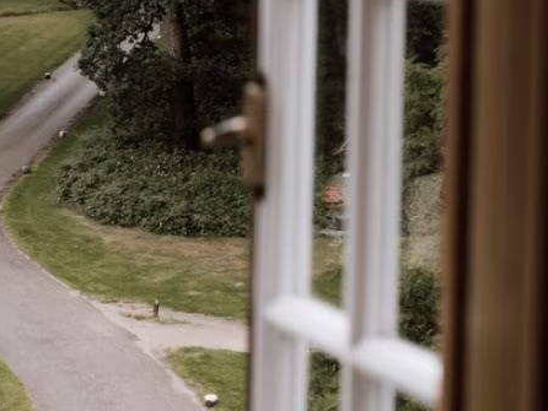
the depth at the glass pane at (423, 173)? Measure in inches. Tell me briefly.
The camera is separated from the glass pane at (423, 173) by 109.4 in.
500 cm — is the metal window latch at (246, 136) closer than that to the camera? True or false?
True
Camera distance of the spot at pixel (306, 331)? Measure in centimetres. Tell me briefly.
Looking through the camera, the spot at pixel (306, 331) is about 259.1 cm away.
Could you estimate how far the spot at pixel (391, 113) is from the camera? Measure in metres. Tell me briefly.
The range from the camera to the spot at pixel (391, 113) is 2.526 m.
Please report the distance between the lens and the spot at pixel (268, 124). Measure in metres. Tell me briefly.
Looking through the camera, the spot at pixel (268, 124) is about 2.611 m away.
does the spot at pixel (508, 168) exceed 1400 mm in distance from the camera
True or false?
True
